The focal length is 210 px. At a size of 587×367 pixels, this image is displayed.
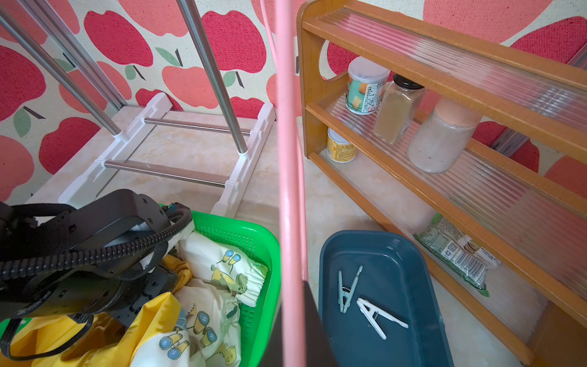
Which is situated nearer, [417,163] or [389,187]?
[417,163]

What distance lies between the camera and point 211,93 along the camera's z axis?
25.37 inches

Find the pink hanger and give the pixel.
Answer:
(287,158)

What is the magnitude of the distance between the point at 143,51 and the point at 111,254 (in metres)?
0.643

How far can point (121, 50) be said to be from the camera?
60.1 centimetres

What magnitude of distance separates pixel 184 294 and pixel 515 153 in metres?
0.755

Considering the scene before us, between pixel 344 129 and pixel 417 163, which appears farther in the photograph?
pixel 344 129

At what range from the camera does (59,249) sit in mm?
157

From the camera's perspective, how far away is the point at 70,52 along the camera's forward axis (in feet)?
1.923

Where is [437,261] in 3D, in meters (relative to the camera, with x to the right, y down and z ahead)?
(0.262, 0.146, 0.377)

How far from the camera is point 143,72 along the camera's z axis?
642 mm

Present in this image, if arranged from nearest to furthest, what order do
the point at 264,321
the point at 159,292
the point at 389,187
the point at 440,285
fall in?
the point at 159,292
the point at 264,321
the point at 440,285
the point at 389,187

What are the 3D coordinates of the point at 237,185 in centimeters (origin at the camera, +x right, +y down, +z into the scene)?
(-12.7, 1.7, 45.6)

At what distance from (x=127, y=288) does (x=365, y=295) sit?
1.110ft

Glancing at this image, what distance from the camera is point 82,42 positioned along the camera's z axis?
603 millimetres

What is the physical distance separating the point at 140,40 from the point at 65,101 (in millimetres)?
283

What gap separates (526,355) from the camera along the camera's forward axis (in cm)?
28.8

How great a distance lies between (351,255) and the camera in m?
0.393
